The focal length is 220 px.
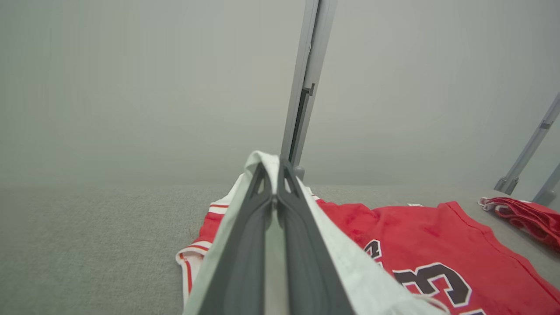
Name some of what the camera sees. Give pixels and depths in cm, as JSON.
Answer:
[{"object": "back wall", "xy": [131, 87], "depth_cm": 49.3}]

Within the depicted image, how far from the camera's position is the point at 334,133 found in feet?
2.23

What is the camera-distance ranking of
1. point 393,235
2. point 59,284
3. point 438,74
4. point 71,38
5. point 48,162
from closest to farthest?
point 59,284 < point 393,235 < point 71,38 < point 48,162 < point 438,74

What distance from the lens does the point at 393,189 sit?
0.42 meters

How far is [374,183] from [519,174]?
72.5 centimetres

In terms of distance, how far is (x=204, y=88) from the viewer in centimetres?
53.1

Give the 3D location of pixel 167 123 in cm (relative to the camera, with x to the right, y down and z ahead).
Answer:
(-28.9, -6.3, 54.6)

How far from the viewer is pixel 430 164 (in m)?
0.81

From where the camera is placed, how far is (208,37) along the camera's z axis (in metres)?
0.49

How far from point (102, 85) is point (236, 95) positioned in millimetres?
304

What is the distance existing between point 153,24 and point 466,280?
668mm

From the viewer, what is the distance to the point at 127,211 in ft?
0.90

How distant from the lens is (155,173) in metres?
0.60

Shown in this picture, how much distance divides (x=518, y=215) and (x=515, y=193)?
0.90 metres

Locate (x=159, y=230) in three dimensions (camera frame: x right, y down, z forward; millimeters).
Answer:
(-144, 99, 252)

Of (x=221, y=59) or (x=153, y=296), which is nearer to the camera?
(x=153, y=296)

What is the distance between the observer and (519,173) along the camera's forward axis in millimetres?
905

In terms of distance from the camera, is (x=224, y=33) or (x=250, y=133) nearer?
(x=224, y=33)
